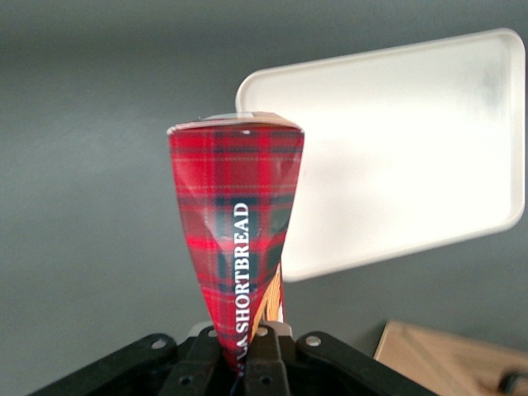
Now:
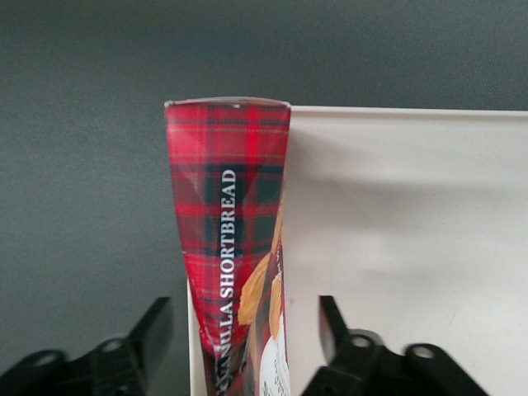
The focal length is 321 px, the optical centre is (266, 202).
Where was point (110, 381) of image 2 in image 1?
on the gripper
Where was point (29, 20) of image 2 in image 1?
[138, 47]
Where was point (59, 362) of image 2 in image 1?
on the gripper
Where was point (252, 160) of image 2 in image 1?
moved
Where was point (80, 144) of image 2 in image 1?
[175, 109]
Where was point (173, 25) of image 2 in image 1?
[213, 35]
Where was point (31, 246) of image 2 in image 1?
[159, 171]
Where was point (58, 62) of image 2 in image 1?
[156, 66]
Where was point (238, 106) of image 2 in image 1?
moved
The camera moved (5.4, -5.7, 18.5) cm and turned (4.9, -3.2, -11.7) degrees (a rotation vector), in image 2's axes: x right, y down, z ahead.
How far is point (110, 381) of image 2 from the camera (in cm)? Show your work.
In image 1: it moves with the camera, so can't triangulate
Depth ≈ 8.5 cm
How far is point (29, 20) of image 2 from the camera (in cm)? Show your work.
In image 1: (138, 47)
Lens distortion: small
Without the rotation = (138, 47) rotated by (-4.9, 3.2, 11.7) degrees = (192, 62)
Shift in x = 192 - 29 = 163 px
Pixels from centre = 192 - 266 = -74 px
Depth = (focal length × move right - pixels from centre × move ahead) / shift = (321 × 5.4 - (-74) × 18.5) / 163 = (1733.4 - (-1369)) / 163 = 3102.4 / 163 = 19.0 cm
